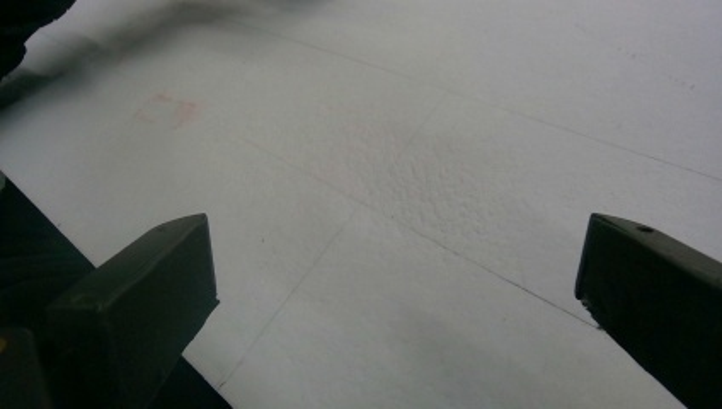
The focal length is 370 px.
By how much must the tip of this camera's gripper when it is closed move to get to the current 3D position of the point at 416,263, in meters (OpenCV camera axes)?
(0.017, 0.021, 0.062)

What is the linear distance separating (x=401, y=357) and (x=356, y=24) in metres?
0.234

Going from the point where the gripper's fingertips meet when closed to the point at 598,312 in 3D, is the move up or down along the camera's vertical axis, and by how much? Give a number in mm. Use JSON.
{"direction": "down", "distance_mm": 19}

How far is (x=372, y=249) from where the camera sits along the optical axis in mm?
181

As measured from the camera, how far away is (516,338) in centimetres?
15.1

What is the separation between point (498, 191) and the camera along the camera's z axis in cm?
18.6

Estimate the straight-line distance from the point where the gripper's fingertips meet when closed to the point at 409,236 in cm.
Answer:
7.2

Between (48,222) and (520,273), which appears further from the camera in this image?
(48,222)

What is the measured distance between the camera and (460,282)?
166mm

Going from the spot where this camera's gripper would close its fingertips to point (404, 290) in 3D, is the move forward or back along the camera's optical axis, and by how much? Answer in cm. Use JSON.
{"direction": "forward", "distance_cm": 5.6}

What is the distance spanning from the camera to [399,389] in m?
0.148

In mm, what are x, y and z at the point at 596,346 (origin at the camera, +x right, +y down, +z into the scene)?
(93, 56, 144)

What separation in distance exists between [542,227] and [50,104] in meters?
0.363

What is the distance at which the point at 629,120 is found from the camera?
195mm

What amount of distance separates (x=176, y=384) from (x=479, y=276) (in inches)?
5.61

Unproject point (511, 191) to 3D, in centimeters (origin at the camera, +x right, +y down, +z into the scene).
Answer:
(7.6, -0.6, 18.5)

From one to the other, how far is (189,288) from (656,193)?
0.200 m

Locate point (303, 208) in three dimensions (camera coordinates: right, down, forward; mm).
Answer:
(-30, 3, 200)

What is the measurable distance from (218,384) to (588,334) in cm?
15.6

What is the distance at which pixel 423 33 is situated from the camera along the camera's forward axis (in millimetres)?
259

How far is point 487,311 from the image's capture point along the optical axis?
15.8 cm

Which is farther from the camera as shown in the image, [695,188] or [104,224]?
[104,224]

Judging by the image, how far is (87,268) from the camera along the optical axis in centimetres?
20.3

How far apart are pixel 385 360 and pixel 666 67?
0.224 m

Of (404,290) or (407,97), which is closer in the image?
(404,290)

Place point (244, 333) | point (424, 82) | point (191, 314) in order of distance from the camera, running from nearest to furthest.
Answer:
1. point (191, 314)
2. point (244, 333)
3. point (424, 82)

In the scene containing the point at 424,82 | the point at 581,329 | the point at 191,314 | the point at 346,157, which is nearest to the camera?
the point at 191,314
